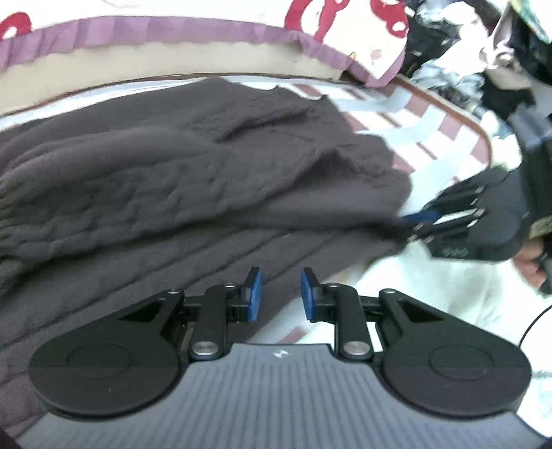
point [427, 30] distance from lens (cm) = 57.0
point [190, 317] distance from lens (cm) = 8.9
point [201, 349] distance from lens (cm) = 6.3
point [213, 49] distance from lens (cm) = 39.7
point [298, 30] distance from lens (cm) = 45.8
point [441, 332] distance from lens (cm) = 6.2
